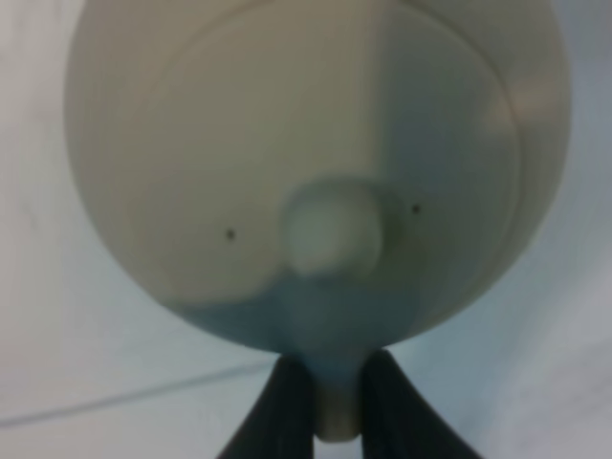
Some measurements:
Prompt: At what distance from the camera does pixel (121, 364) appear? I need it in m. No need to be exact.
Response: 0.25

Prompt: how far away is pixel (410, 414) from the camera in this shot
I need it in m. No need to be exact.
Response: 0.09

Prompt: Which of the two, pixel (211, 402) or pixel (513, 412), is further from the camera?
Response: pixel (513, 412)

Prompt: If you stretched a string from pixel (410, 414) straight to pixel (513, 412), how long would it be? I need it in m. No need to be exact.
Response: 0.25

Prompt: Tell me the distance between the camera and pixel (598, 152). I need it in m. No need to be exact.
Response: 0.25

Prompt: How far are pixel (91, 389) and pixel (121, 364) from each other? I need it in m. No need to be exact.
Response: 0.02

Prompt: What's the camera's distance to pixel (75, 288)? I need it in m. No need to be exact.
Response: 0.23

Prompt: What distance is pixel (91, 389) from the camera at? I need it in m. No need to be exact.
Response: 0.25

